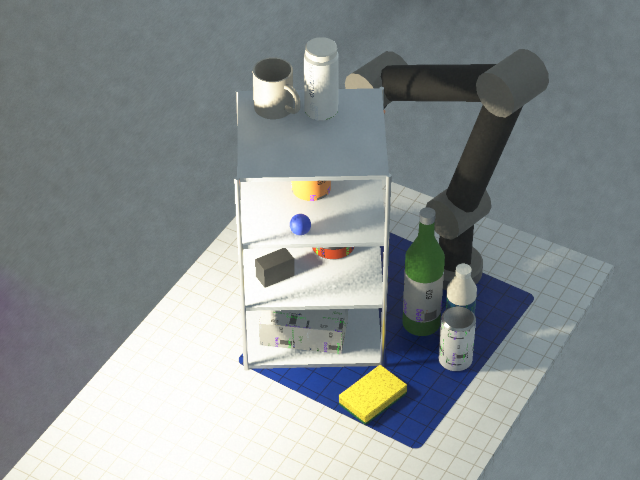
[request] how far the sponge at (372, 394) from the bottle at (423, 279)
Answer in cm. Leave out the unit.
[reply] 24
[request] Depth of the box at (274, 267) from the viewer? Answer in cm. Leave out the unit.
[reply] 325
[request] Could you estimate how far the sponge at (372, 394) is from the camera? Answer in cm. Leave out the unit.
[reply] 328
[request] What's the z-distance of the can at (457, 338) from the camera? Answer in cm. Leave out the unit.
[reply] 328
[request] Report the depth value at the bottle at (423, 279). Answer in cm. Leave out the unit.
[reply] 331
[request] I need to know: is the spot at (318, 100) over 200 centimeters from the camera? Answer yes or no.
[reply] yes
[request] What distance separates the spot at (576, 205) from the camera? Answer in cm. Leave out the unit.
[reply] 498
